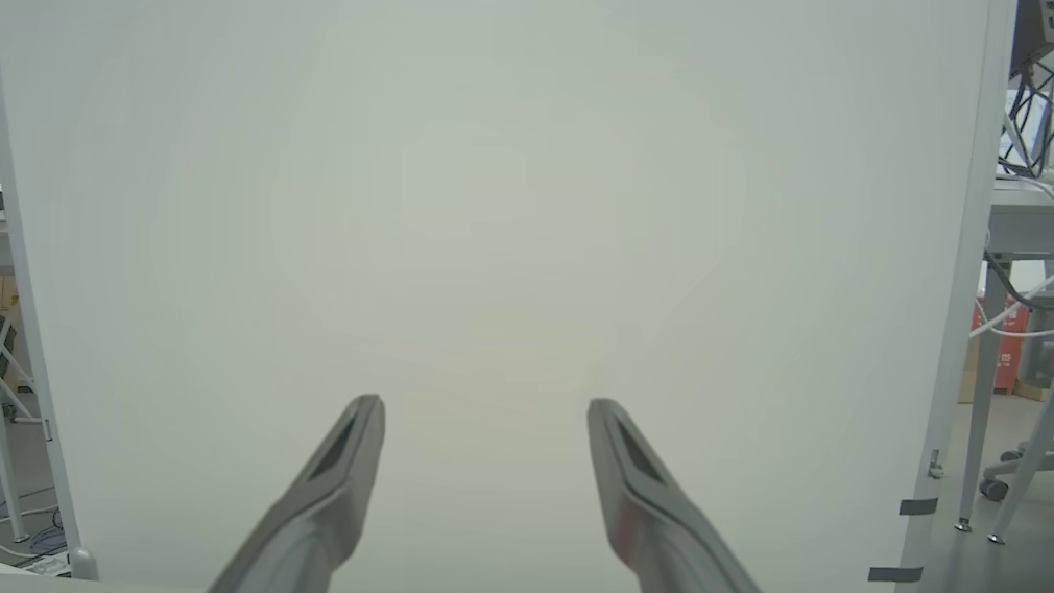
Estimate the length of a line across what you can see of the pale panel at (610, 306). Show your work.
Actual span ≈ 120.4 cm
Opposite edges: (36, 306), (968, 306)
Apparent span = 968 - 36 = 932 px
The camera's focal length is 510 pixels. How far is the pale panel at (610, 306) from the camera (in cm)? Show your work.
Depth = focal length * actual span / apparent span = 510 * 120.4 / 932 = 65.9 cm
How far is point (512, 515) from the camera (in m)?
0.684
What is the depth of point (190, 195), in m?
0.658
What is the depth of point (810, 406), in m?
0.607
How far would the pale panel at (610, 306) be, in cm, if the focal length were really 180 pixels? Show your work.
Depth = focal length * actual span / apparent span = 180 * 120.4 / 932 = 23.3 cm
